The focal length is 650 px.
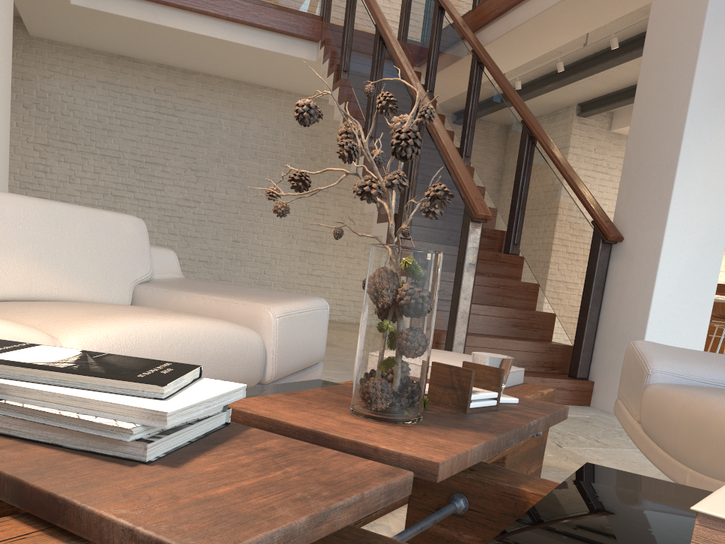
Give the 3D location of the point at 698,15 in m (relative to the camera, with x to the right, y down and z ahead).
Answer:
(1.78, -1.33, 3.76)

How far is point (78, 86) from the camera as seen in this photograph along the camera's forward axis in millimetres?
8115

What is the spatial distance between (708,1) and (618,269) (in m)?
1.43

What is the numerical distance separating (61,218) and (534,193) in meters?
3.40

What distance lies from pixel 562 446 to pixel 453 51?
466 centimetres

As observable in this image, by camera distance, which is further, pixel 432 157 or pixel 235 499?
pixel 432 157

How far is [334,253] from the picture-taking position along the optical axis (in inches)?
361

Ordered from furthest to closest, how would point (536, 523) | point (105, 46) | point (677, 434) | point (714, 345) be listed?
point (714, 345)
point (105, 46)
point (677, 434)
point (536, 523)

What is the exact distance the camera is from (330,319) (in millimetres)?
9176

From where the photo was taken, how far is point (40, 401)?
72 cm

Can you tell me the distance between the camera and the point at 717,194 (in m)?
3.80

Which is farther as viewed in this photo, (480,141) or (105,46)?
(105,46)

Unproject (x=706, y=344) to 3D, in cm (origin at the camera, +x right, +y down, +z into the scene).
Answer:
(455, 95, 862)

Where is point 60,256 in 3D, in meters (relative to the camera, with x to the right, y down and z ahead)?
(-1.06, -0.05, 2.35)

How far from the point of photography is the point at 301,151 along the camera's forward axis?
8990mm

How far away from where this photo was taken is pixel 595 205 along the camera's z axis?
422 cm

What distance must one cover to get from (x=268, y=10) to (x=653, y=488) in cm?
714

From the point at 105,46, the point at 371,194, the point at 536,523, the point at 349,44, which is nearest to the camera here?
the point at 536,523

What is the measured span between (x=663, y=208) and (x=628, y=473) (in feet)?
9.97

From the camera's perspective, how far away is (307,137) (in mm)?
9020

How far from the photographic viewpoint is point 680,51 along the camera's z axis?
3836 mm

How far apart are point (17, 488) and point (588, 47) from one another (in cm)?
703

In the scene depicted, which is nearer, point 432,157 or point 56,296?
point 56,296
